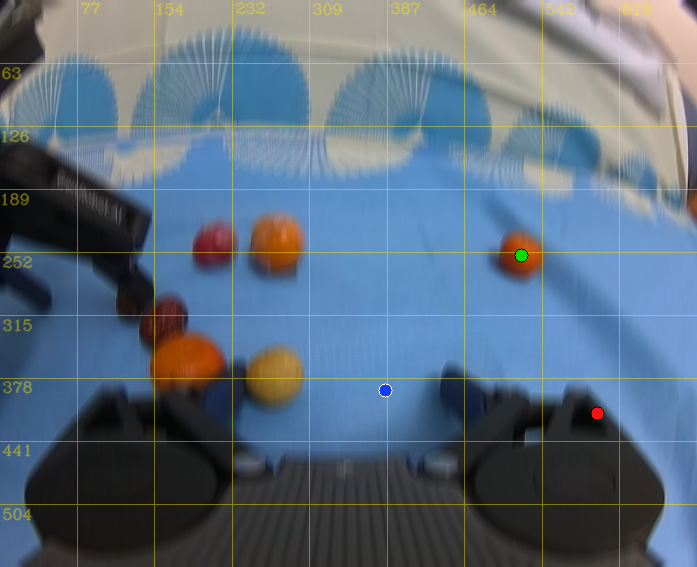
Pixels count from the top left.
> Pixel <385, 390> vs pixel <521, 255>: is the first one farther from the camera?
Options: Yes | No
No
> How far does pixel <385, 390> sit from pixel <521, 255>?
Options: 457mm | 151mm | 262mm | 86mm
151mm
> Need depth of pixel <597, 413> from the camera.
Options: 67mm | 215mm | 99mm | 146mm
67mm
